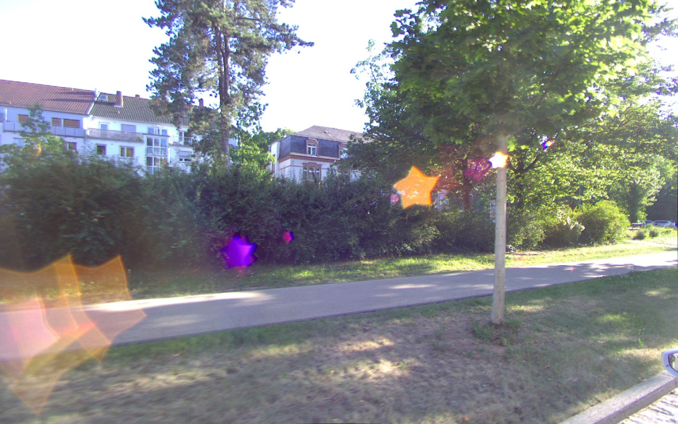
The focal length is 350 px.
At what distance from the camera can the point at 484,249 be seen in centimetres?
1234

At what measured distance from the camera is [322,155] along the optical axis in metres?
54.1

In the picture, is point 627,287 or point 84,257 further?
point 627,287

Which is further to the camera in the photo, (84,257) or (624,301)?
(624,301)

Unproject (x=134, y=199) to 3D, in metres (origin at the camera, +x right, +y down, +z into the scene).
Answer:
(-4.15, -0.30, 6.95)

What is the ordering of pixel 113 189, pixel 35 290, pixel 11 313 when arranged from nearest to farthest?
pixel 11 313
pixel 35 290
pixel 113 189

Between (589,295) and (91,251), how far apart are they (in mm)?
9657

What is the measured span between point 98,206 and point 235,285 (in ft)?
9.54

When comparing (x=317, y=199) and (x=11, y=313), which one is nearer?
(x=11, y=313)

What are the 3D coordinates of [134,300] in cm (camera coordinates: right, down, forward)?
(-386, 154, 648)

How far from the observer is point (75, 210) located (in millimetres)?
6262

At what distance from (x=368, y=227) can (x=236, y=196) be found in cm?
347

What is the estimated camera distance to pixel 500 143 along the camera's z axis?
3.66 meters

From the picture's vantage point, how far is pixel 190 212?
759 cm

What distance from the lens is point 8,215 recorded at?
21.3 ft

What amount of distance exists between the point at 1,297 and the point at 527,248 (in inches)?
601

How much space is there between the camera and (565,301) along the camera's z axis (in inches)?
261

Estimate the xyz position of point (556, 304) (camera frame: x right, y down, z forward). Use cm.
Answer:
(397, 160, 643)

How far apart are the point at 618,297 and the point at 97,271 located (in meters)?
9.97

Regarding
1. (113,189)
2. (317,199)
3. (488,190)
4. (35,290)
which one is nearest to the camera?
(35,290)

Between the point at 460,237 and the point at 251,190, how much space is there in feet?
25.6

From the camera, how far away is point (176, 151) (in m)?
44.9

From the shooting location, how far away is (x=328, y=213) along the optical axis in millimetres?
9389
